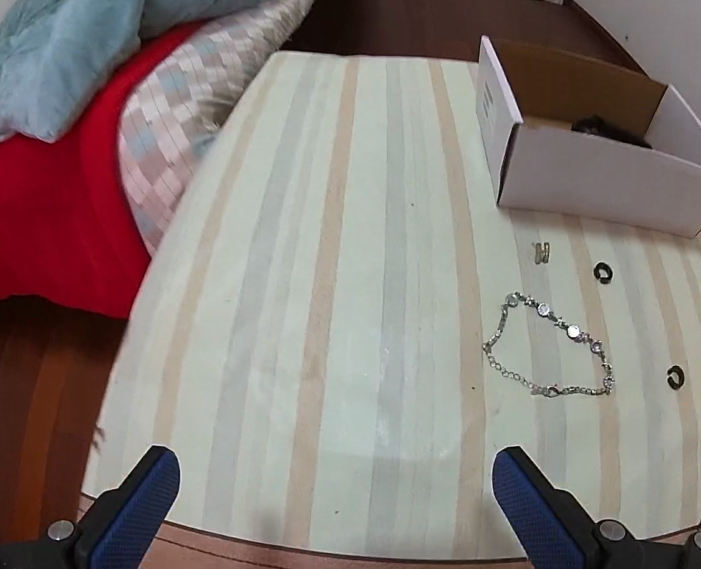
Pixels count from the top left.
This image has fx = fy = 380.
**Question:** depth check: the surface at [312, 436] vs the surface at [187, 364], which is farther
**Answer:** the surface at [187, 364]

**Question:** The surface at [61, 97] is how far from the surface at [207, 312]? (in cm) No need to be exact.
**Answer:** 29 centimeters

**Question:** Camera-wise, the surface at [485, 270] or the surface at [240, 121], which is closer?
**Answer:** the surface at [485, 270]

**Question:** Depth check: which is nearer the camera, the surface at [15, 368] or the surface at [207, 312]?
**Answer:** the surface at [207, 312]

**Question:** Estimate the true distance between the surface at [15, 368] and the surface at [240, 121]. (in cm) No need to be exact.
**Answer:** 100 centimeters

**Question:** Report the depth value at the surface at [61, 97]. (in cm) No need to be exact.
**Answer:** 27 centimeters

